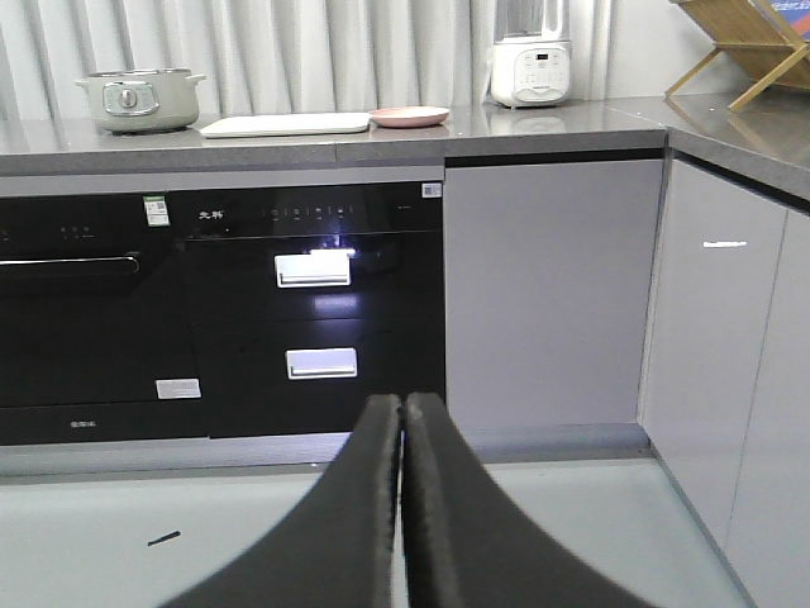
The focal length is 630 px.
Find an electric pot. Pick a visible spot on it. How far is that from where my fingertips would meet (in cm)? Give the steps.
Where the fingertips would meet: at (404, 441), depth ≈ 12.0 cm
Electric pot: at (133, 100), depth ≈ 143.2 cm
Ahead = object depth − fingertip depth = 143.2 − 12.0 = 131.2 cm
Right of the fingertips ≈ -61.1 cm
Down from the fingertips ≈ -44.7 cm
Distance = √(ahead² + right² + down²) = √(131.2² + (-61.1)² + (-44.7)²) = 151.5 cm
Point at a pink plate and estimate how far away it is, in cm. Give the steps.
Location: (409, 117)
Edges: (371, 117), (447, 117)
Apparent size = 447 − 371 = 76 px
Actual size ≈ 18.0 cm
Depth = focal length × actual size ÷ apparent size = 630 × 18.0 ÷ 76 = 149.2 cm
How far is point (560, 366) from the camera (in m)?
1.503
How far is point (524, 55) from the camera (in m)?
1.630
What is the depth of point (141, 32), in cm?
179.4
